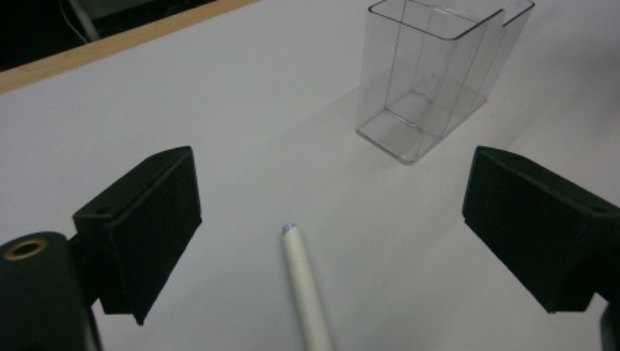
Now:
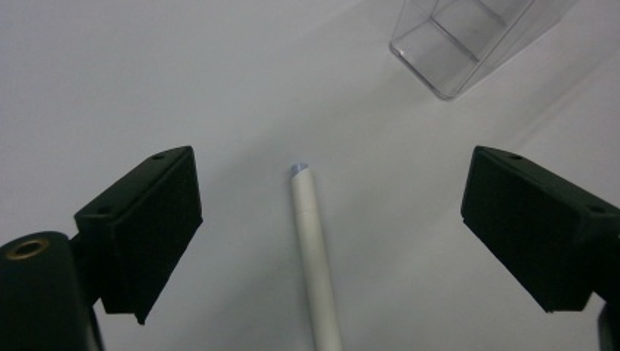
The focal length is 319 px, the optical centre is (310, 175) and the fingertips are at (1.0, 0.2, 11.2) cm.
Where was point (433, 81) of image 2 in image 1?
[395, 150]
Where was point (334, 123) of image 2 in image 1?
[316, 190]
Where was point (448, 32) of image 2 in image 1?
[401, 117]
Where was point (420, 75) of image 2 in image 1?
[383, 148]
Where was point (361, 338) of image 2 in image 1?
out of view
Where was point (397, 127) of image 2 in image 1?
[370, 189]
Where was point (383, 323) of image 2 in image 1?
out of view
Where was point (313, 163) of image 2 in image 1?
[301, 224]
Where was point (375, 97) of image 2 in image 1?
[349, 168]
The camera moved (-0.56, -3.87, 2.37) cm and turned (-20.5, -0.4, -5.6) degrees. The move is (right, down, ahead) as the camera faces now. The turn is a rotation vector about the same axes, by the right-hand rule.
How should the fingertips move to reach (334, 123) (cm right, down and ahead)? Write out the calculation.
In image 1: (316, 190)
Lens distortion: small
Without the rotation = (316, 190) rotated by (20.5, 0.4, 5.6) degrees = (323, 73)
Disparity in y = 73 - 123 = -50 px
Pixels from centre = 73 - 175 = -102 px
Depth = (focal length * move down - pixels from centre * move ahead) / disparity = (319 * (-3.87) - (-102) * 2.37) / (-50) = (-1234.53 - (-241.74)) / (-50) = -992.79 / (-50) = 19.9 cm
Right of the camera = (x - centre x) * depth / focal length = (334 - 310) * 19.9 / 319 = 1.5 cm
Down from the camera = (y - centre y) * depth / focal length = (123 - 175) * 19.9 / 319 = -3.2 cm
Offset = (right, down, depth) - fingertips = (1.5, -3.2, 19.9) - (1.0, 0.2, 11.2) = (0.5, -3.4, 8.7) cm
Is that point where the fingertips would close? no
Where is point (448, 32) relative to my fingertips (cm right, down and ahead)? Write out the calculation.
In image 1: (401, 117)
Lens distortion: small
Without the rotation = (401, 117) rotated by (20.5, 0.4, 5.6) degrees = (428, -4)
Disparity in y = -4 - 32 = -36 px
Pixels from centre = -4 - 175 = -179 px
Depth = (focal length * move down - pixels from centre * move ahead) / disparity = (319 * (-3.87) - (-179) * 2.37) / (-36) = (-1234.53 - (-424.23)) / (-36) = -810.3 / (-36) = 22.5 cm
Right of the camera ≈ 9.8 cm
Down from the camera ≈ -10.2 cm
Offset = (right, down, depth) - fingertips = (9.8, -10.2, 22.5) - (1.0, 0.2, 11.2) = (8.8, -10.4, 11.3) cm
Is that point where the fingertips would close? no
